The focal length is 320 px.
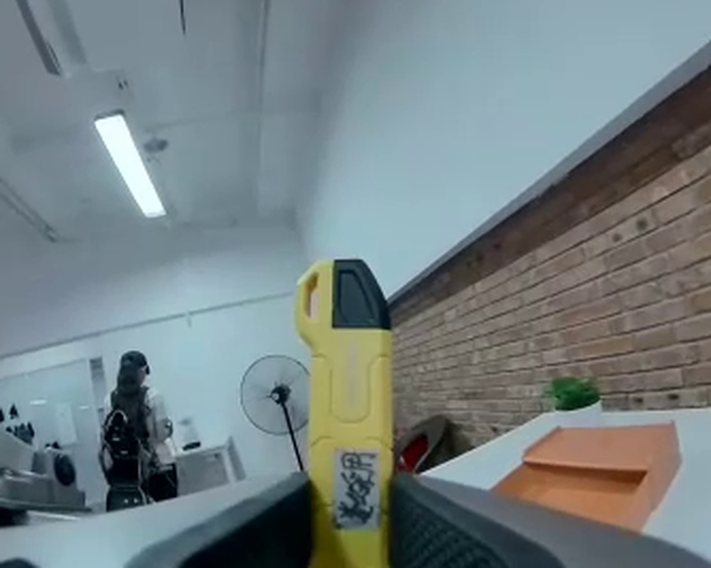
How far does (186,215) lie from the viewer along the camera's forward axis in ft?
11.289

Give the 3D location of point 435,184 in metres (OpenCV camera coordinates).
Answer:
(0.338, -0.428, 1.333)

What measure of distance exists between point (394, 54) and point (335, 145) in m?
0.969

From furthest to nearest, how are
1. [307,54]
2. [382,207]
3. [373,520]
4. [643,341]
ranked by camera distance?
1. [307,54]
2. [382,207]
3. [643,341]
4. [373,520]

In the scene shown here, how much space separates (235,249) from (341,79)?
2296 millimetres

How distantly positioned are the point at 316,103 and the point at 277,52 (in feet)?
1.911

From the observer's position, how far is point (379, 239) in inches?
75.12

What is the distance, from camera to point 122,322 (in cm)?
299.2

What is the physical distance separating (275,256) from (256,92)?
185.8 centimetres

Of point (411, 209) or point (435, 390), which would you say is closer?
point (411, 209)

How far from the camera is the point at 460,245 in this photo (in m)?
1.307

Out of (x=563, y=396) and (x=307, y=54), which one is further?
(x=307, y=54)

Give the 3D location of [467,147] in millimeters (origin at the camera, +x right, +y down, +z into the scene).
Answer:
(406, -504, 1114)

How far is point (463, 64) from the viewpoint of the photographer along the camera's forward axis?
1030 millimetres

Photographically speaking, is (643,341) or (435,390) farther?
(435,390)

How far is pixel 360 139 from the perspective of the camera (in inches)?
75.08

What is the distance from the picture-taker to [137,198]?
2.425 metres

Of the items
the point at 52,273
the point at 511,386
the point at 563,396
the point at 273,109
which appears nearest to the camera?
the point at 563,396

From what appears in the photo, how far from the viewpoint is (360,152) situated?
1.941 metres

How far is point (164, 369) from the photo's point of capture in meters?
2.975

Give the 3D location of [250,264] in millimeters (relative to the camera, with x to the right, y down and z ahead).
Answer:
(-1209, -232, 3597)

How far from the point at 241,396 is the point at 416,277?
2390 millimetres

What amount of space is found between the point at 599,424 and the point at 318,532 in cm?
76.1
